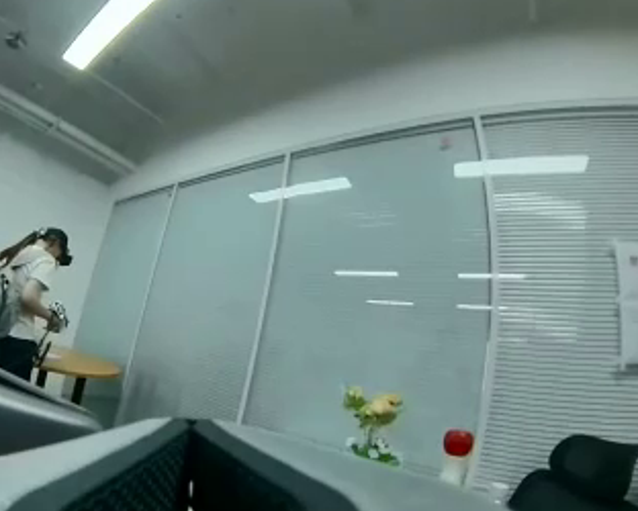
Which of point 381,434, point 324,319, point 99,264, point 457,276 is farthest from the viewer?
point 99,264

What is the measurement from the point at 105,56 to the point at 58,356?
3037 mm

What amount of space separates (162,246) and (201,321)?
86.5 cm

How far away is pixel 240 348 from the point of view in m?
1.715

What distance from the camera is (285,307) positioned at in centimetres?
170.1

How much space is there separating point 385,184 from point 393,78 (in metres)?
0.779

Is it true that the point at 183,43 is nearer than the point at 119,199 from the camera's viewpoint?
Yes

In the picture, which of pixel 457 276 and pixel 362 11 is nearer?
pixel 457 276

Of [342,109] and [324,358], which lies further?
[342,109]

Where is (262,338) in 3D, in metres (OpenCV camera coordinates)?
(-0.293, 0.460, 1.680)

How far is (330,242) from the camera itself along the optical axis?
5.695 feet

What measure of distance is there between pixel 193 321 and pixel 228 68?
253.4cm

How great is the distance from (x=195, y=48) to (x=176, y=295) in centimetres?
237.4

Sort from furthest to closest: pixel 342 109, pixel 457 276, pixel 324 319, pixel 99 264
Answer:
1. pixel 99 264
2. pixel 342 109
3. pixel 324 319
4. pixel 457 276

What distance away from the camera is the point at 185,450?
0.276ft

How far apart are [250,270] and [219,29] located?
7.382 feet

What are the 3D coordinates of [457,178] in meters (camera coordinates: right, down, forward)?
(0.686, -0.366, 1.575)

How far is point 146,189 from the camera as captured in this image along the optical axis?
2.742 metres

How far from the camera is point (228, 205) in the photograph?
2.172 meters

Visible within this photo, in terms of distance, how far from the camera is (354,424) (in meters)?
1.353

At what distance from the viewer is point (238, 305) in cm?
182.6

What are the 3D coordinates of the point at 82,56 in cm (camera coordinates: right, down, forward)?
(-158.5, -155.3, 160.5)

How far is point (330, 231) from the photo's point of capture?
1.758 meters
